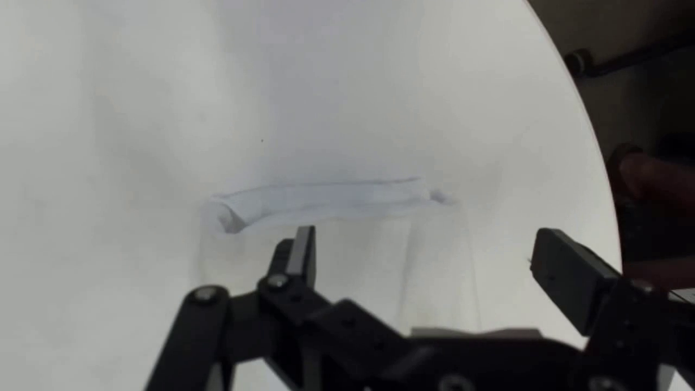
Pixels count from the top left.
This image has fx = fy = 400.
**How far from the surface at (619, 36) is the surface at (3, 85)? Answer in centimetres.**
125.9 centimetres

**How far from the surface at (14, 84) is the surface at (315, 160)? Answer in centimetres.**
16.5 centimetres

**How far from the surface at (398, 237) is the surface at (188, 296)? Answer in centimetres.**
17.8 centimetres

**Estimate how far from the lens the surface at (3, 85) is. Answer in centimetres.**
21.1 centimetres

**Do you think the surface at (14, 84) or the surface at (619, 36) is closer to the camera?**
The surface at (14, 84)

